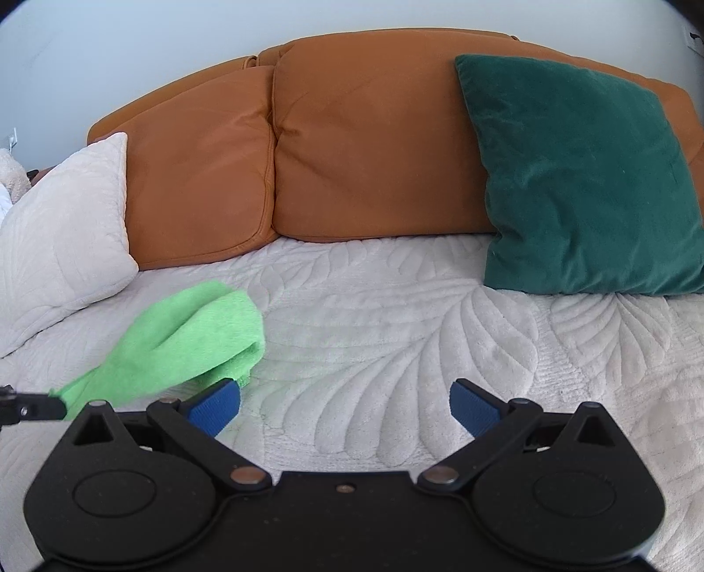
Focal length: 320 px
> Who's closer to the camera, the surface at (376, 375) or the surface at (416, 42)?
The surface at (376, 375).
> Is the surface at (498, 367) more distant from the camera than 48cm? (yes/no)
No.
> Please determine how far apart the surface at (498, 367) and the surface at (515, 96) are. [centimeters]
Roughly 33.2cm.
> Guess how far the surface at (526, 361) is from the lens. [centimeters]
Roughly 23.2cm.
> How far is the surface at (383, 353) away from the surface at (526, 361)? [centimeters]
Roughly 11.9cm.
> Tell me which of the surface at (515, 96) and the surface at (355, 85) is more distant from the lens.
The surface at (355, 85).
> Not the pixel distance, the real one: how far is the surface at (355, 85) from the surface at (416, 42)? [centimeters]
Roughly 14.2cm.
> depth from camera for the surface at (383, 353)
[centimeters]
Roughly 27.0cm.
